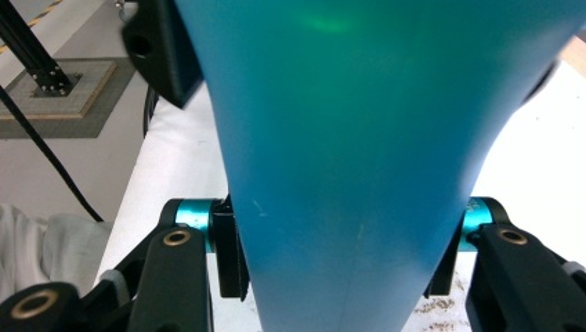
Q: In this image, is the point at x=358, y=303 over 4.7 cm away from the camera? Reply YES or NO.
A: YES.
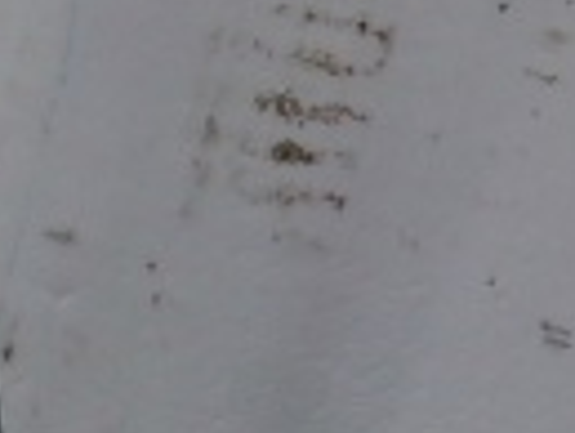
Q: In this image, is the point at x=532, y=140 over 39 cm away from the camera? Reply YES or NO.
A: NO.
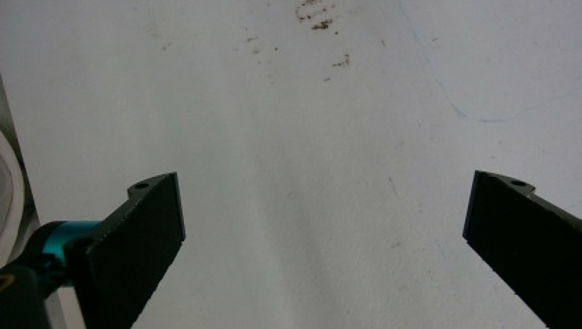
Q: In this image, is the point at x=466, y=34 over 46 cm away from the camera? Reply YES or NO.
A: NO.
